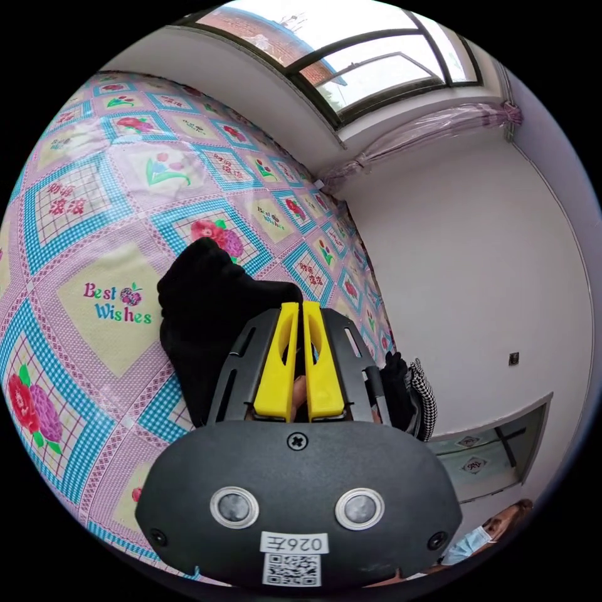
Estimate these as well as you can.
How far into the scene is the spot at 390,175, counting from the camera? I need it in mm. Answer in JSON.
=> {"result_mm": 1226}
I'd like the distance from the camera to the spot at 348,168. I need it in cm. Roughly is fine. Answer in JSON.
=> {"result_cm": 112}
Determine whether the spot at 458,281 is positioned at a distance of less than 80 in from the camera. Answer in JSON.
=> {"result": true}
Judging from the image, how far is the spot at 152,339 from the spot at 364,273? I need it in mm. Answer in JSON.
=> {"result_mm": 1368}
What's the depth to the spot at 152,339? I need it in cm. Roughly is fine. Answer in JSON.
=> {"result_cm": 21}
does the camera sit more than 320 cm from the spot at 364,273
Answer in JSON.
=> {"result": false}
